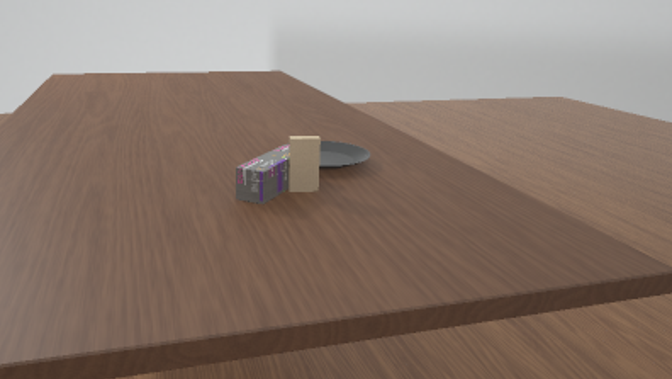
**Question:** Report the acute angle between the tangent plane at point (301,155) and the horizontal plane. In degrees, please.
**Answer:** 90

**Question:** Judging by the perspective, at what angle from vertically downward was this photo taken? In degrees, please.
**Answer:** 71

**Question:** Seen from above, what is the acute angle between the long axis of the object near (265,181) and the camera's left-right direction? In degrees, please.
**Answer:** 67

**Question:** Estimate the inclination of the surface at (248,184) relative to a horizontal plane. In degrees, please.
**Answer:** 90

